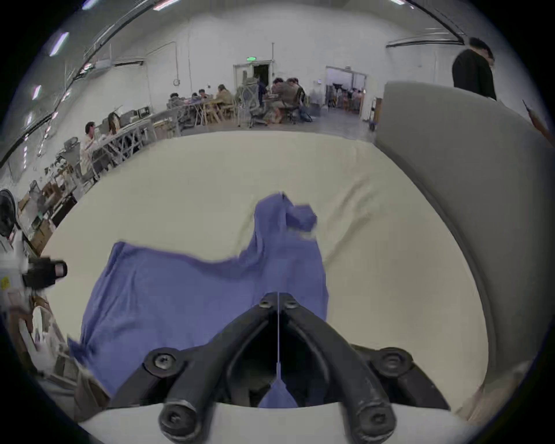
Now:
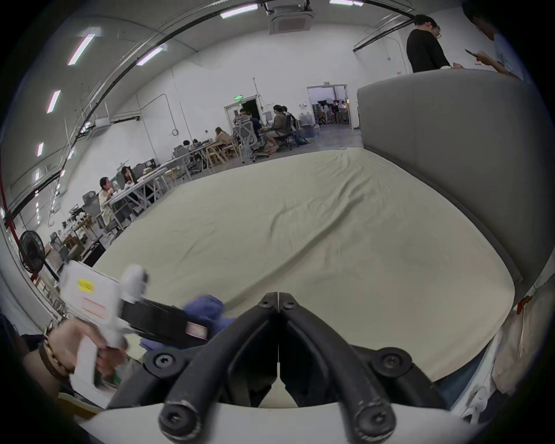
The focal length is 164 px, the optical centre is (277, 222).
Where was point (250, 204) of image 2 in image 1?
[222, 186]
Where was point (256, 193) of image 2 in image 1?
[235, 171]
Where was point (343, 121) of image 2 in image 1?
[353, 109]
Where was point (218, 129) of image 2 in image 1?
[221, 86]
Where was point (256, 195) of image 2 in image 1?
[234, 174]
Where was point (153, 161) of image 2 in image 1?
[147, 109]
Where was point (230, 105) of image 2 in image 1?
[240, 65]
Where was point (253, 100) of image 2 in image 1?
[266, 65]
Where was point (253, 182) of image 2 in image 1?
[237, 154]
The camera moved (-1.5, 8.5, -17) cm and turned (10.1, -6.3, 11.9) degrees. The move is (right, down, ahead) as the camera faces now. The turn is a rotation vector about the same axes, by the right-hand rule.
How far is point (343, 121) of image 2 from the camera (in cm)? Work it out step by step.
Same point in image 1: (353, 109)
Lens distortion: too large to triangulate
Depth ≈ 596.4 cm
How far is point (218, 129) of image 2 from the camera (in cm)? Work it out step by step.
Same point in image 1: (221, 86)
Lens distortion: too large to triangulate
Depth ≈ 505.0 cm
